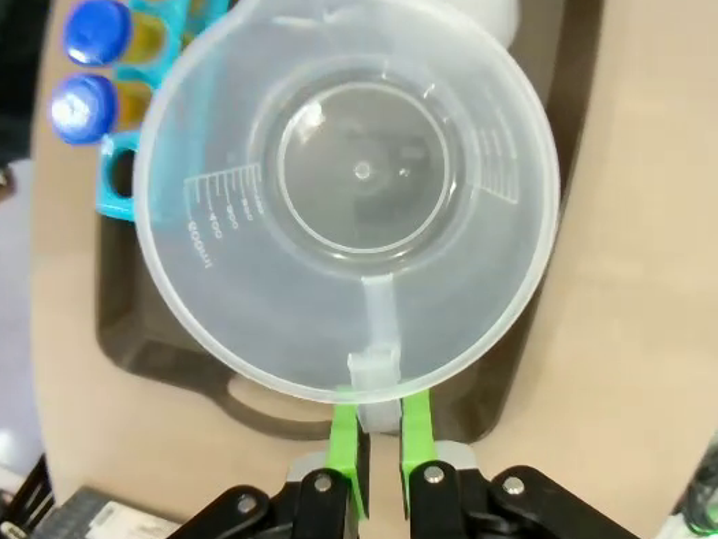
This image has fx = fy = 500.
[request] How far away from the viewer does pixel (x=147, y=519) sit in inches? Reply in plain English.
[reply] Measured from the camera, pixel (x=147, y=519) is 15.0 inches away.
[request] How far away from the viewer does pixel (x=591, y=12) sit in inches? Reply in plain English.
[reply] Measured from the camera, pixel (x=591, y=12) is 9.6 inches away.
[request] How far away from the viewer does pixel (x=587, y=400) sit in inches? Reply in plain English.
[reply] Measured from the camera, pixel (x=587, y=400) is 13.3 inches away.
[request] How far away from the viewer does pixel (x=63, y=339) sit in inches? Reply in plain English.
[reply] Measured from the camera, pixel (x=63, y=339) is 14.1 inches away.
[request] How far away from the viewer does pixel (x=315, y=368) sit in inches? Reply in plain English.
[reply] Measured from the camera, pixel (x=315, y=368) is 5.1 inches away.
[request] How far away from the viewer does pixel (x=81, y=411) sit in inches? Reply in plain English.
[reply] Measured from the camera, pixel (x=81, y=411) is 14.8 inches away.
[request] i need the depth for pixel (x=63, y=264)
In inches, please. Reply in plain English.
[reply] In camera coordinates, pixel (x=63, y=264) has a depth of 13.4 inches.
